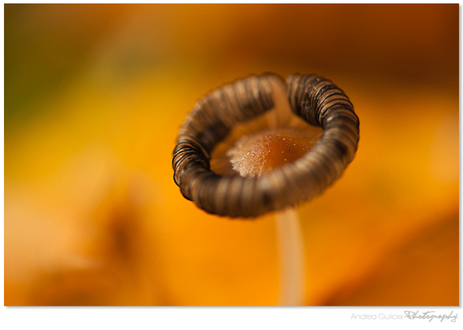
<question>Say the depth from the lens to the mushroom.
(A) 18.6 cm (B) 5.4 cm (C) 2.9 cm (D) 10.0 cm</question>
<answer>B</answer>
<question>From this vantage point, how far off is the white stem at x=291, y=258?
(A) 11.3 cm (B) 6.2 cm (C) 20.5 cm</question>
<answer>B</answer>
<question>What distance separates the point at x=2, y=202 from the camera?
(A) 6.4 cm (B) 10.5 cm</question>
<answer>A</answer>
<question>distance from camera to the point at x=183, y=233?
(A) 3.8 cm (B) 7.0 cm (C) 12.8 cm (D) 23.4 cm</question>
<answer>B</answer>
